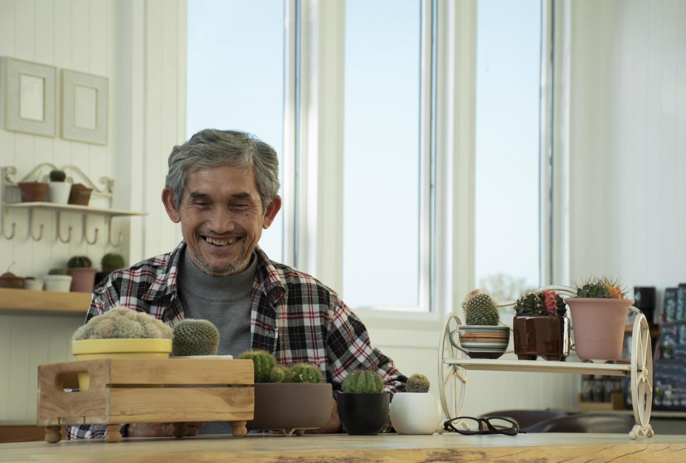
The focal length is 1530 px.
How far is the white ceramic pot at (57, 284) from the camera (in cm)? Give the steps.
Endpoints: (43, 283), (71, 283)
Physical span ≈ 7.2 cm
Span in the image = 71 - 43 = 28 px
Distance from the camera = focal length * physical span / span in the image = 1530 * 7.2 / 28 = 393.4 cm
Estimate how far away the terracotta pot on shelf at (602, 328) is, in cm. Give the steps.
Endpoints: (565, 300), (633, 301)
Physical span ≈ 9.7 cm
Span in the image = sqrt((633 - 565)^2 + (301 - 300)^2) = 68 px
Distance from the camera = focal length * physical span / span in the image = 1530 * 9.7 / 68 = 218.2 cm
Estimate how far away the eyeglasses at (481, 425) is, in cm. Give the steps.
Endpoints: (443, 425), (518, 426)
Physical span ≈ 10.6 cm
Span in the image = sqrt((518 - 443)^2 + (426 - 425)^2) = 75 px
Distance from the camera = focal length * physical span / span in the image = 1530 * 10.6 / 75 = 216.2 cm
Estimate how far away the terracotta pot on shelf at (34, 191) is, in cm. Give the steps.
Endpoints: (17, 185), (48, 185)
Physical span ≈ 8.2 cm
Span in the image = 48 - 17 = 31 px
Distance from the camera = focal length * physical span / span in the image = 1530 * 8.2 / 31 = 404.7 cm
